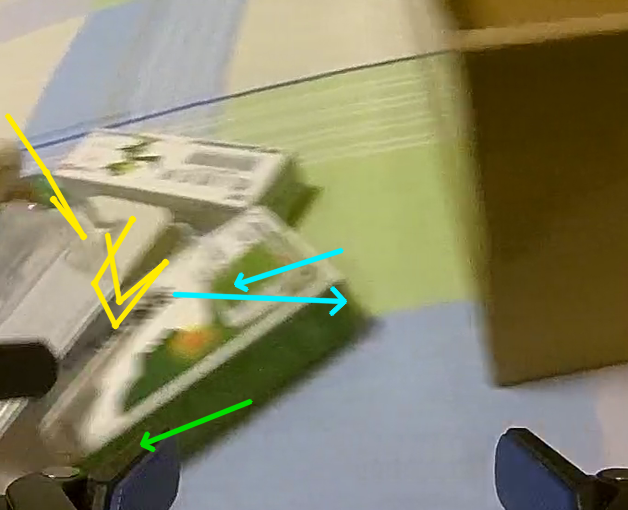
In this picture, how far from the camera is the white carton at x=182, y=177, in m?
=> 0.306 meters
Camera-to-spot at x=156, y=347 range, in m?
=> 0.230 meters
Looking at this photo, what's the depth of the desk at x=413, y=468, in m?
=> 0.214 meters
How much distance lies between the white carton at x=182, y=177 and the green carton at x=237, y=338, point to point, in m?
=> 0.105 meters
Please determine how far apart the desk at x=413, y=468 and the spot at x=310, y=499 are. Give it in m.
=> 0.035 meters
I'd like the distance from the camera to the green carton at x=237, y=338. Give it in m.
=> 0.228 meters
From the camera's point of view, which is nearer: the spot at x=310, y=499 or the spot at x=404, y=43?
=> the spot at x=310, y=499
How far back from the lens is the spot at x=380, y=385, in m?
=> 0.238 meters
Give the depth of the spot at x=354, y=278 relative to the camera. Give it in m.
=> 0.276 meters
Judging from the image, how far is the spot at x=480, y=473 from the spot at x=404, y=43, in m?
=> 0.262 meters
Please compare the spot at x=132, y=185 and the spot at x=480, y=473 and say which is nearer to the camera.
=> the spot at x=480, y=473
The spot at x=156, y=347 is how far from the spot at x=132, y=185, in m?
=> 0.110 meters
